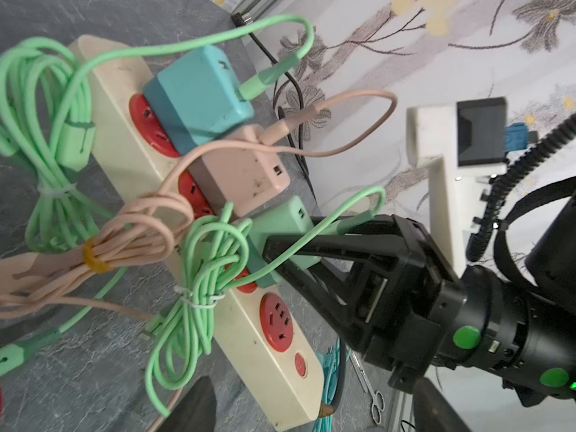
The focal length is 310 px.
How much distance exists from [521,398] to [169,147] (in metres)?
0.24

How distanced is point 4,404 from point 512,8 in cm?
67.6

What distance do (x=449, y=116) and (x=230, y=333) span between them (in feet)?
0.52

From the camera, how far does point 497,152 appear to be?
5.59 inches

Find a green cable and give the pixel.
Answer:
[15,353]

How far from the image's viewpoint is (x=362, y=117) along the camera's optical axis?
1.851 feet

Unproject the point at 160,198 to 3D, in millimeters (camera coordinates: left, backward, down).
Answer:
(52, -135, -7)

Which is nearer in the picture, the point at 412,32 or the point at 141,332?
the point at 141,332

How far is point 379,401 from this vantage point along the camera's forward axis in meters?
0.46

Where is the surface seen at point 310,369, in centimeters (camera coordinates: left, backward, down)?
(-1.6, -20.1, 9.5)

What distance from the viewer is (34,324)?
186 mm

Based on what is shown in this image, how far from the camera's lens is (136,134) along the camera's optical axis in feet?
0.51

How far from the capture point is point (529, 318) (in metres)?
0.16

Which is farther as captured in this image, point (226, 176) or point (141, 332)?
point (141, 332)

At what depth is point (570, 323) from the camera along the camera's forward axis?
0.16m

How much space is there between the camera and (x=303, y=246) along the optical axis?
0.17m

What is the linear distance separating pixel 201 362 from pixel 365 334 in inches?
6.12

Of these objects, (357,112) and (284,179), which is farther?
(357,112)
